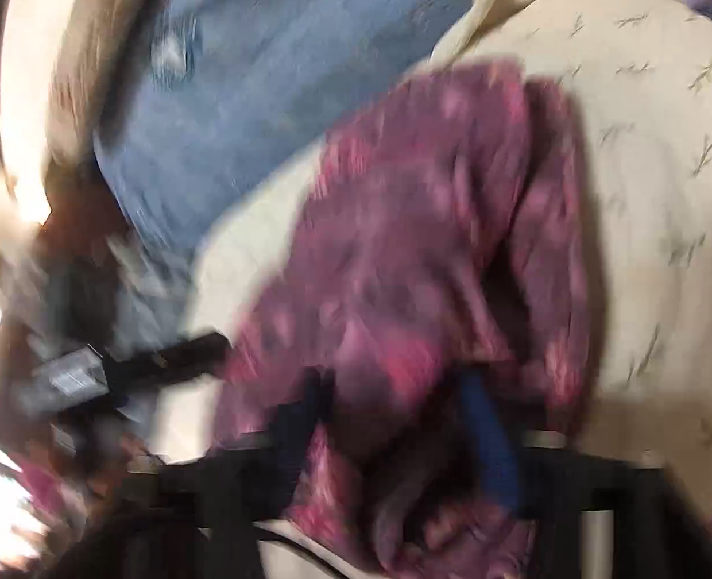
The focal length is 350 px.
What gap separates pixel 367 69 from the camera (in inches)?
16.77

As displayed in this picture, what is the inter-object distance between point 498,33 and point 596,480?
0.36 metres

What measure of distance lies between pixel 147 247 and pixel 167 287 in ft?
0.45

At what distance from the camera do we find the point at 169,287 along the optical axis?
2.672 feet

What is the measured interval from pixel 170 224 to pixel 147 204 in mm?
76

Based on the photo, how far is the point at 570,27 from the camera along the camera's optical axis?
180mm

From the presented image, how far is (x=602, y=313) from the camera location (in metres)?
0.14

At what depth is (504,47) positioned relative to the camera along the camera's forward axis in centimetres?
25.2

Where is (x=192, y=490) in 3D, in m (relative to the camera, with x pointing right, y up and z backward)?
(-0.037, -0.044, -0.065)

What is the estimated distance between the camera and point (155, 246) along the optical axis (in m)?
0.85

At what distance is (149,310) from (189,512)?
852 mm

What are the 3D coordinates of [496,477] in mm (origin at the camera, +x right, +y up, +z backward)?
(32, -44, -72)

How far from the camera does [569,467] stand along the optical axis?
0.06m

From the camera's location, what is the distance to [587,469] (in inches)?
2.35

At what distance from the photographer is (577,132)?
0.555ft

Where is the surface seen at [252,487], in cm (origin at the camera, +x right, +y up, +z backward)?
(-2.4, -4.4, -7.1)
